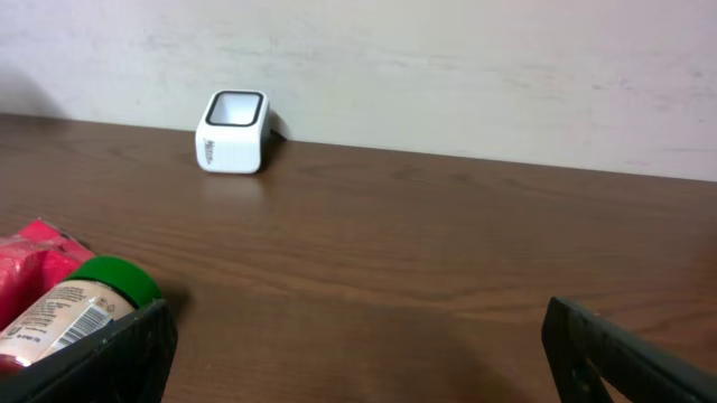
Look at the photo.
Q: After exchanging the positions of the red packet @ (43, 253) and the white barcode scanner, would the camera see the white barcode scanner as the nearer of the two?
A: Yes.
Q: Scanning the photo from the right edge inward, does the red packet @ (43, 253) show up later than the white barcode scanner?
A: Yes.
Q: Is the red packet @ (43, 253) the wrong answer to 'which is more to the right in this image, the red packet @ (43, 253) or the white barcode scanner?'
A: Yes.
